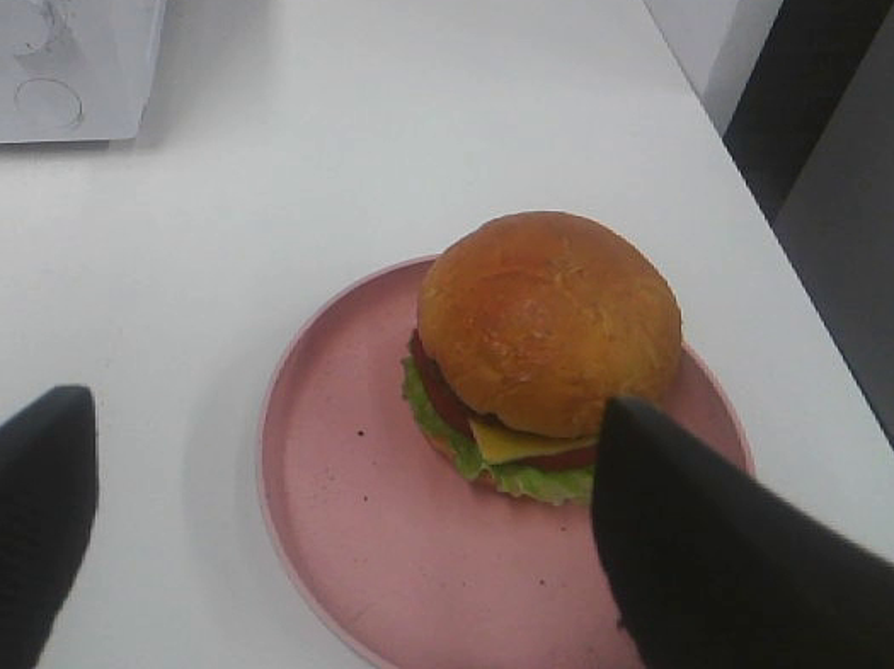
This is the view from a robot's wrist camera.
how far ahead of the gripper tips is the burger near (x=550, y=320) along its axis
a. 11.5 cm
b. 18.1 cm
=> b.
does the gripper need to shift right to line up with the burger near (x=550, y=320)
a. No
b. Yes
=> b.
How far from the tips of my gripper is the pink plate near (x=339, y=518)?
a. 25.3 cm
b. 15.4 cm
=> a.
